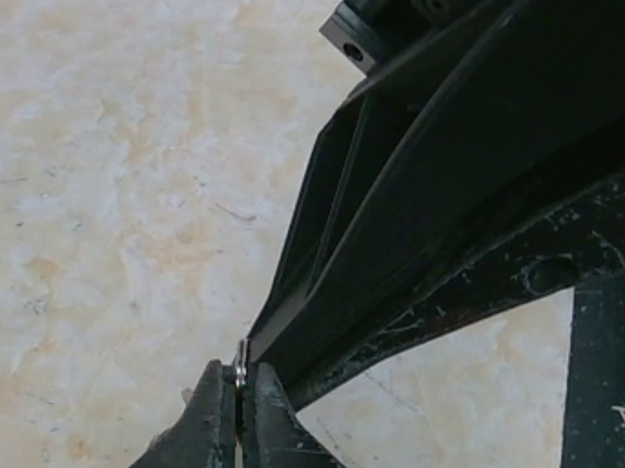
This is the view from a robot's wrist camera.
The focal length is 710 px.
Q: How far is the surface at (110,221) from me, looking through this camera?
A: About 40.3 cm.
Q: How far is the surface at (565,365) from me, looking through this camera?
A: About 35.6 cm.
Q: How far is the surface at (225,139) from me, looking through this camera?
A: About 45.5 cm.
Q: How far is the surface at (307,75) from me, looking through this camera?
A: About 50.5 cm.
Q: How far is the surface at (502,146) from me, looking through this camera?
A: About 11.7 cm.
